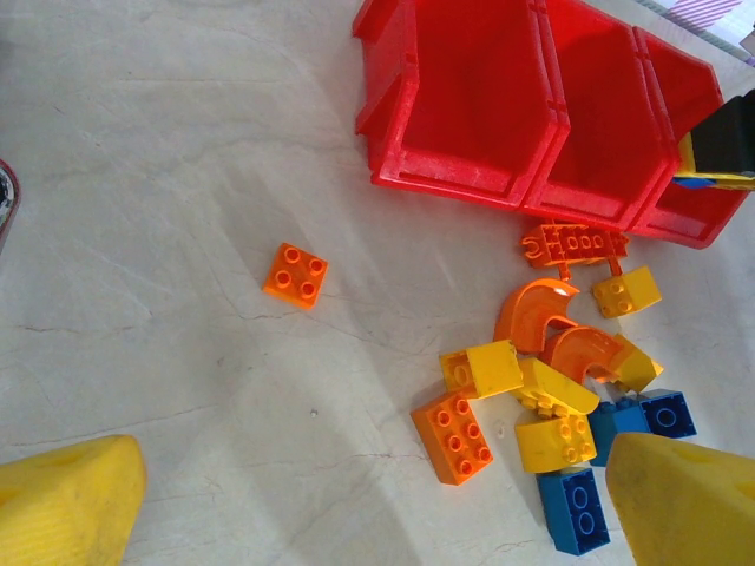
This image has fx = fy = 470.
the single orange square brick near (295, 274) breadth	31 mm
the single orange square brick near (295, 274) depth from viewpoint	277 mm
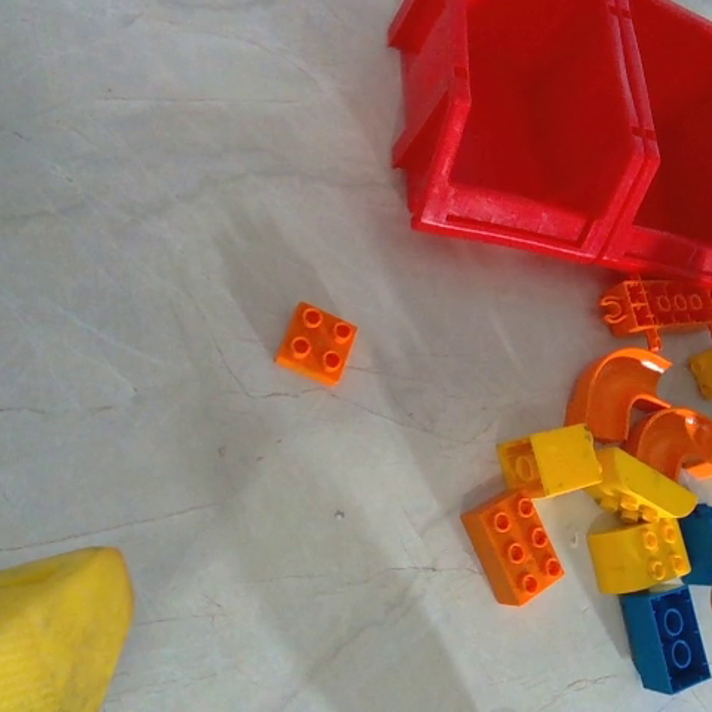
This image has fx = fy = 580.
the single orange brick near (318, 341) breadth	31 mm
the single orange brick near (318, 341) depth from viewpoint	278 mm
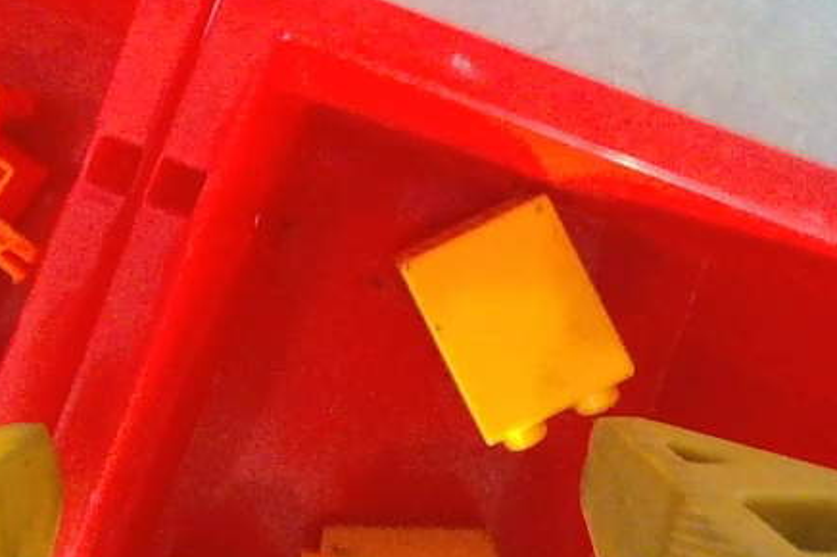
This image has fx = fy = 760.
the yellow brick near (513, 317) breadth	31 mm
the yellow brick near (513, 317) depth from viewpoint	144 mm
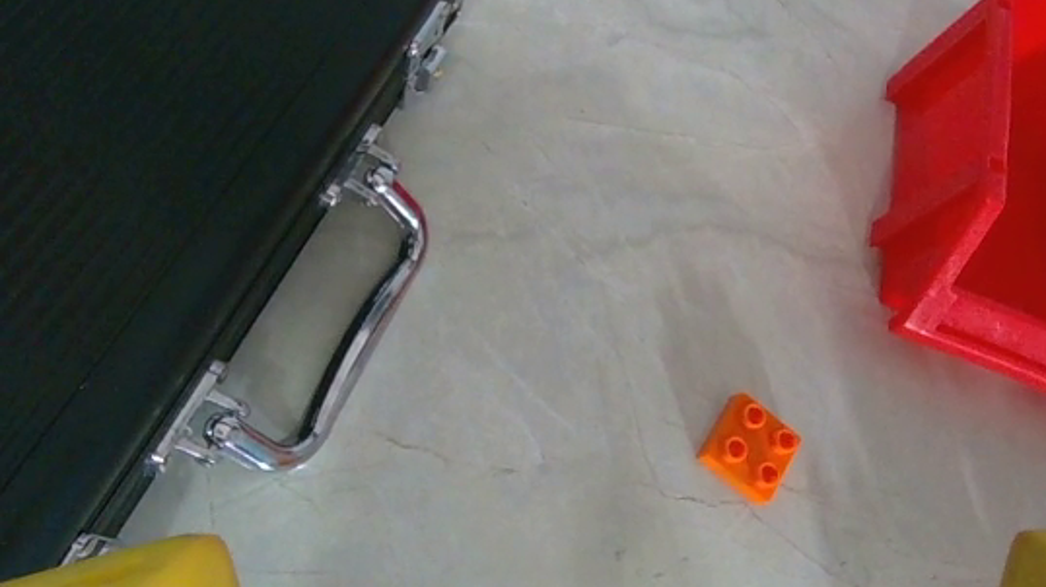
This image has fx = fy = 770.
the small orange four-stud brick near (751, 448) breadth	34 mm
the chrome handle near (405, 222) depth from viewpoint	271 mm
